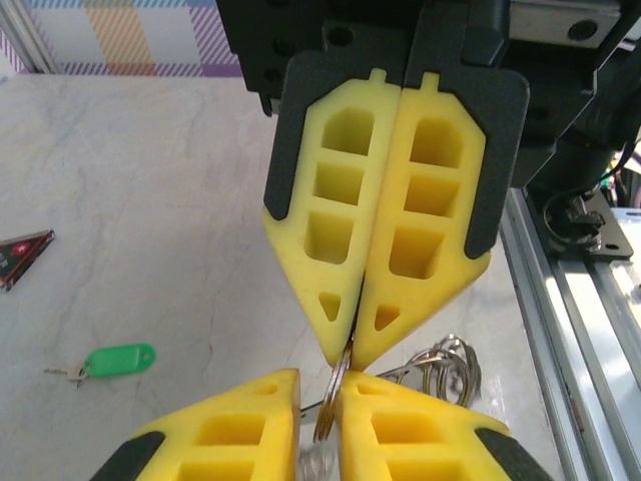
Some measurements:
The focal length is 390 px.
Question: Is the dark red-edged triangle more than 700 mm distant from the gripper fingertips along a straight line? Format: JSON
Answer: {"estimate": false}

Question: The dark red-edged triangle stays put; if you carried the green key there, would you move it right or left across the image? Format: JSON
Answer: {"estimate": "left"}

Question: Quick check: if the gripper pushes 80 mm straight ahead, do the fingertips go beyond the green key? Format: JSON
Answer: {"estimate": false}

